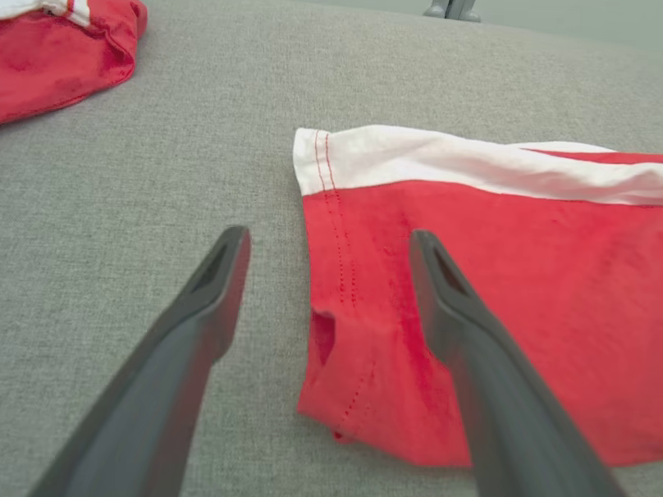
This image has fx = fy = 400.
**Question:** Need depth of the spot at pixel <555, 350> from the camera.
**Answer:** The depth is 16 cm.

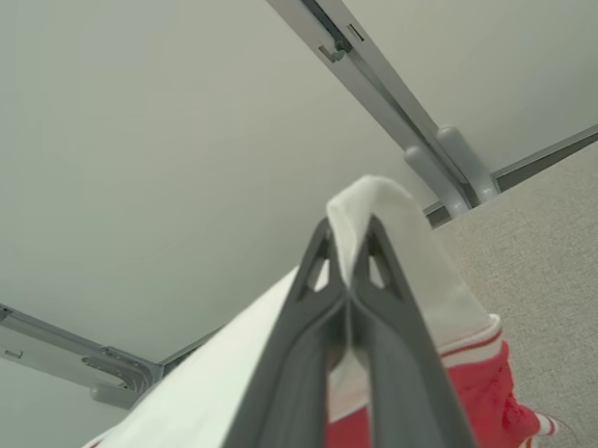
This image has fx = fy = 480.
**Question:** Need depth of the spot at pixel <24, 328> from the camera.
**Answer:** The depth is 119 cm.

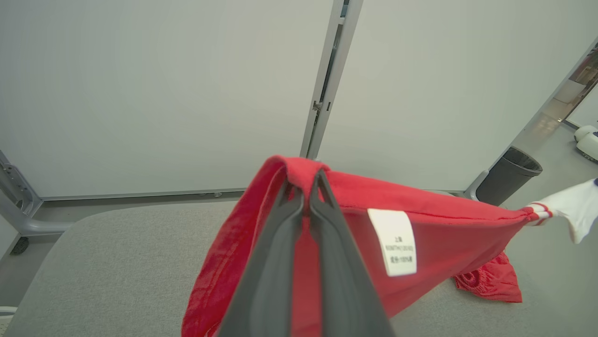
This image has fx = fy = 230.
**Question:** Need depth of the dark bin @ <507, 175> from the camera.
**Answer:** The depth is 117 cm.

